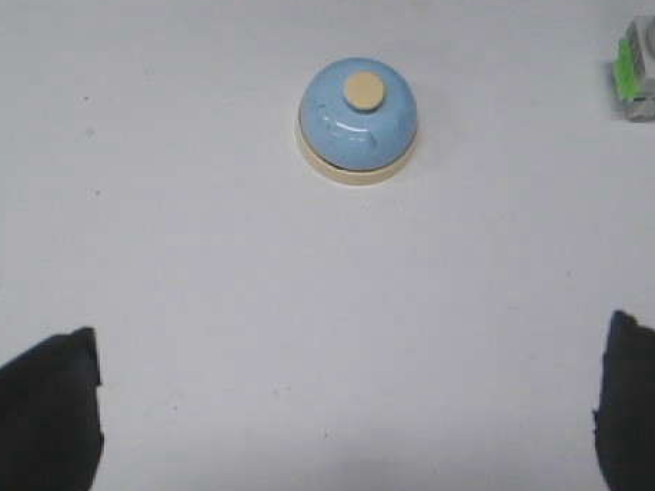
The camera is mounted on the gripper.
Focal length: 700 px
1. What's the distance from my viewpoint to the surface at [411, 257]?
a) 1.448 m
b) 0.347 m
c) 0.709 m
b
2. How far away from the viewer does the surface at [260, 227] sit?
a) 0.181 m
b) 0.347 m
b
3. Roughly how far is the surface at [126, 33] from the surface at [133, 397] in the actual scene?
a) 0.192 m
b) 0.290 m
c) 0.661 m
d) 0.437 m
a
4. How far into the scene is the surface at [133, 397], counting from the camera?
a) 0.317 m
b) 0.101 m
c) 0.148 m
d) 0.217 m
a
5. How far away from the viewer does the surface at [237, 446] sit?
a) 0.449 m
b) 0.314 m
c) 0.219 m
b
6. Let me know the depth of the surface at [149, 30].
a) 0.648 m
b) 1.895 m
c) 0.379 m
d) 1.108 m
c
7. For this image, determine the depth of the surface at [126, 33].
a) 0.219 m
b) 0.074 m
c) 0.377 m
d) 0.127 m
c
